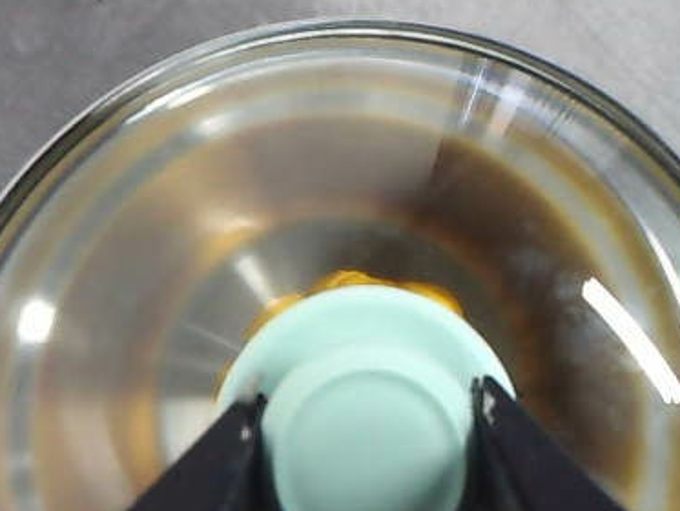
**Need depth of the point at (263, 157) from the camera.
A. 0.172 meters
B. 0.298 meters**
A

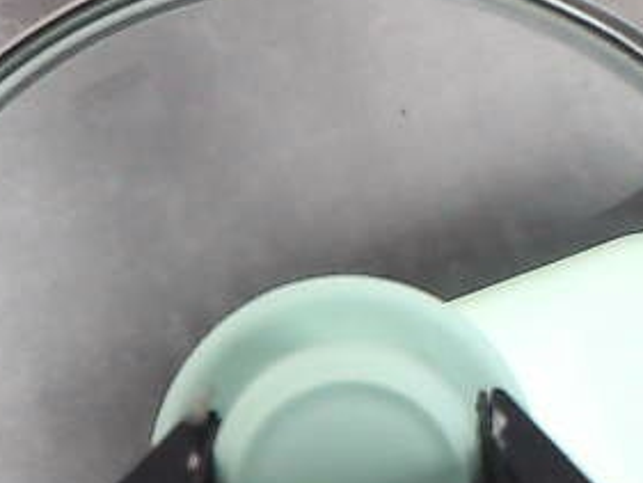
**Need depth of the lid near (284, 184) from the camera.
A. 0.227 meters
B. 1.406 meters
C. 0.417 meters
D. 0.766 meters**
C

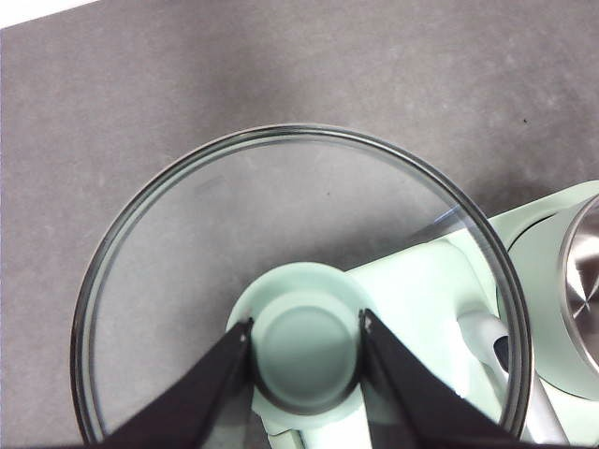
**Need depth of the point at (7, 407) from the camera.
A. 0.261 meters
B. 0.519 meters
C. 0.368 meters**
C

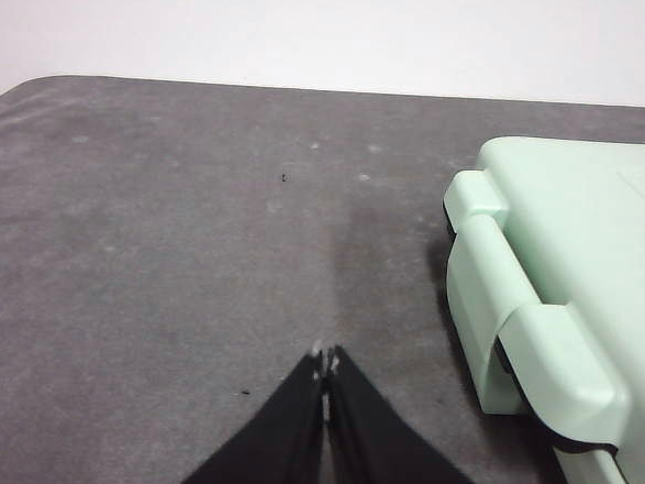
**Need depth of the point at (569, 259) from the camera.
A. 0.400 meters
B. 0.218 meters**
B

